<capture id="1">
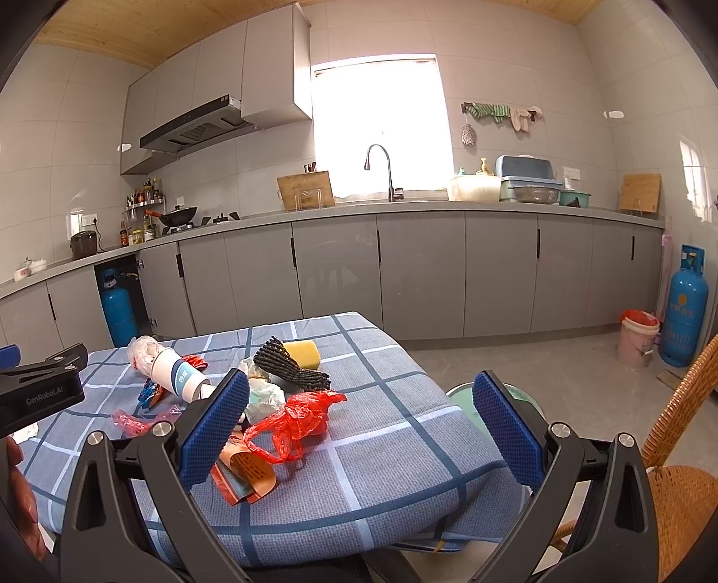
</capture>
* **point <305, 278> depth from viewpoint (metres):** 1.4
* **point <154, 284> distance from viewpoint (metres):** 1.6
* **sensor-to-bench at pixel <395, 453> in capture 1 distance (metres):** 0.3
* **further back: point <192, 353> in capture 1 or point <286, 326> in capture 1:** point <286, 326> in capture 1
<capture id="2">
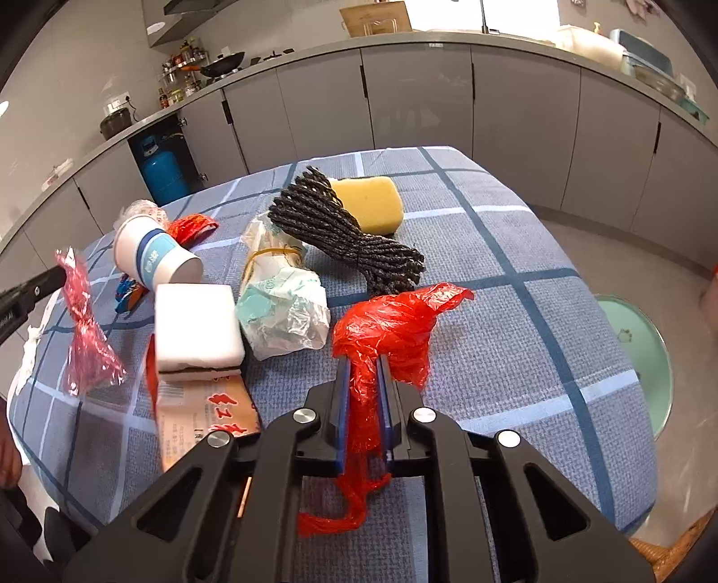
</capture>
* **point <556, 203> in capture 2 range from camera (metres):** 0.9
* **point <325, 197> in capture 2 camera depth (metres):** 0.2
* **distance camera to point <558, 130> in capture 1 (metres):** 1.4
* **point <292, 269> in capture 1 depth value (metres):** 1.4
